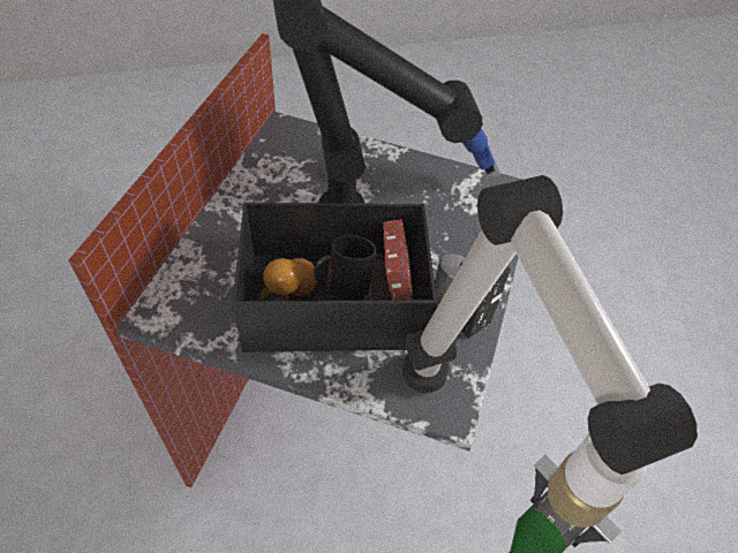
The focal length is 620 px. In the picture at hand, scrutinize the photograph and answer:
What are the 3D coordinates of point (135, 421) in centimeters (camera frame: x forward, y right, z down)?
(215.4, -79.1, 49.1)

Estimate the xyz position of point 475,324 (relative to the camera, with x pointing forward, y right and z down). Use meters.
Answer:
(1.294, 0.223, 0.100)

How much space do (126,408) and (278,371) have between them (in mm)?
1157

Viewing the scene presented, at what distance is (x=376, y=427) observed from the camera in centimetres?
217.6

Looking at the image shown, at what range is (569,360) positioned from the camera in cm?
238.2

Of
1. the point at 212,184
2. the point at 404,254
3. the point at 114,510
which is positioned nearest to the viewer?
the point at 404,254

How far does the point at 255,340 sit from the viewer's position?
1.251 meters

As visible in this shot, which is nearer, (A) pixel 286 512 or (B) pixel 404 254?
(B) pixel 404 254

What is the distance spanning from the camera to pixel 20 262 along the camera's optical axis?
2.543 meters

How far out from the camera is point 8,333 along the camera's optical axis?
234.1 cm

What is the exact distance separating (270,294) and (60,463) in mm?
1243

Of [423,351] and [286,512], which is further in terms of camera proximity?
[286,512]

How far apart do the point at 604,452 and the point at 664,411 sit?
73 millimetres

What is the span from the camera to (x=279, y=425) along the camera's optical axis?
2166mm

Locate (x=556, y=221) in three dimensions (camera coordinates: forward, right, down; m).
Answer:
(0.728, 0.222, -0.065)

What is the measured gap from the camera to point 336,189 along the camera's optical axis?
4.711ft

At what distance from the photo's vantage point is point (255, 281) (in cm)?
139.3

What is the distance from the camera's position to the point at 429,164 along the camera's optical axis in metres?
1.665

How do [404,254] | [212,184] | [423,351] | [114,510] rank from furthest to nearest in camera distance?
[114,510] > [212,184] > [404,254] > [423,351]

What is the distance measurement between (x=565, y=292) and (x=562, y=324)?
0.035m

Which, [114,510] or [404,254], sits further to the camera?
[114,510]

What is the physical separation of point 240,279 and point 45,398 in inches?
53.78

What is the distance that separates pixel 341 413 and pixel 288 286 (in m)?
1.071
